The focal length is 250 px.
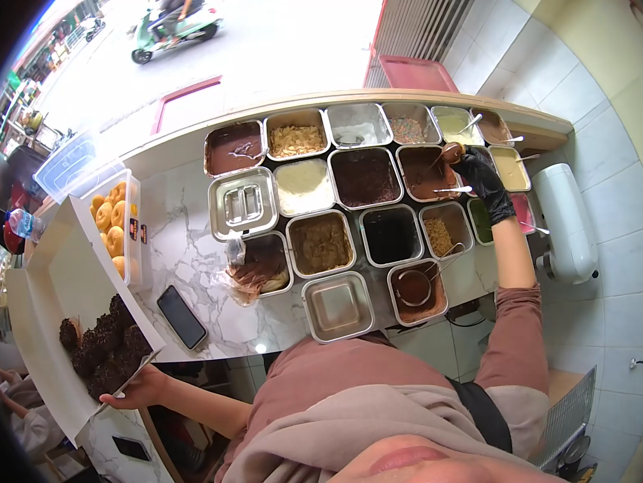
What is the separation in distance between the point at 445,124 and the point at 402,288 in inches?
17.88

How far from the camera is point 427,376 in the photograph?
22.4 cm

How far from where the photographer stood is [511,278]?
327 mm

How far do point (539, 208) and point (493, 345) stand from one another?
0.775 m

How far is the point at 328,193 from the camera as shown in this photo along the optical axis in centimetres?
49.9

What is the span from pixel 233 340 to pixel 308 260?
0.814ft

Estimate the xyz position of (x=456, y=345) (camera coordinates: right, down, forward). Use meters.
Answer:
(0.817, 0.641, 1.257)

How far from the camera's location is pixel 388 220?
1.681ft

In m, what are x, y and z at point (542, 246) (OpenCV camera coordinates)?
(0.914, 0.015, 0.727)

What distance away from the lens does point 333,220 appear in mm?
530

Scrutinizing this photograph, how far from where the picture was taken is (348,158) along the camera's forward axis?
517 mm

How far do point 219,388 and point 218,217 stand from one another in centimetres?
96.7

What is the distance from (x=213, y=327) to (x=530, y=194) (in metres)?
1.169

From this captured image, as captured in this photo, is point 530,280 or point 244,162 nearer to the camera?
point 530,280

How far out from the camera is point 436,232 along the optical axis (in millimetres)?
540

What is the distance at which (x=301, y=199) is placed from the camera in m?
0.497

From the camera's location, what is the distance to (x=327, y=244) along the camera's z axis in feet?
1.699

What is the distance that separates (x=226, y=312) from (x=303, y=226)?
0.257 metres

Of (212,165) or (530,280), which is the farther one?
(212,165)

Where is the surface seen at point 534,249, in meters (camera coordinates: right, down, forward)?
(0.885, 0.025, 0.753)
